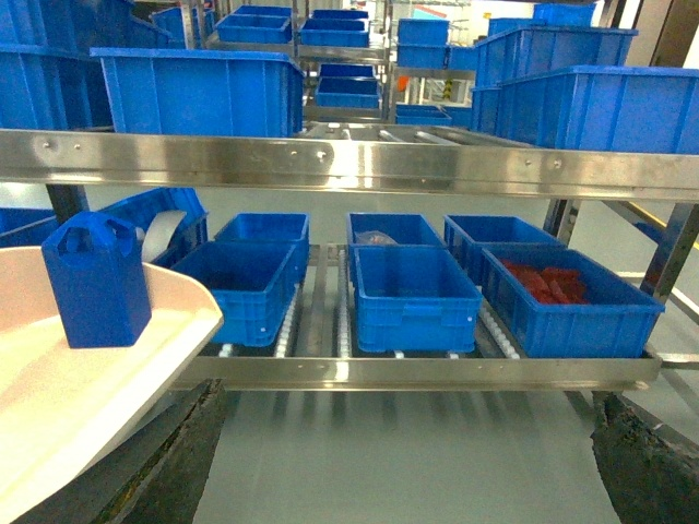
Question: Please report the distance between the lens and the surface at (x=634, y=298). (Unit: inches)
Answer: 46.7in

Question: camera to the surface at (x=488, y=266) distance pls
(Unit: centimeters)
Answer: 143.3cm

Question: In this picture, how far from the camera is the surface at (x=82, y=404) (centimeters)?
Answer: 26.0cm

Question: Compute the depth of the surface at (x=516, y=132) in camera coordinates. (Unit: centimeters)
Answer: 114.2cm

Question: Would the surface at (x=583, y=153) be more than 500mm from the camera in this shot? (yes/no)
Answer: yes

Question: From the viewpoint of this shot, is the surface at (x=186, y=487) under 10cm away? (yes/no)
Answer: yes

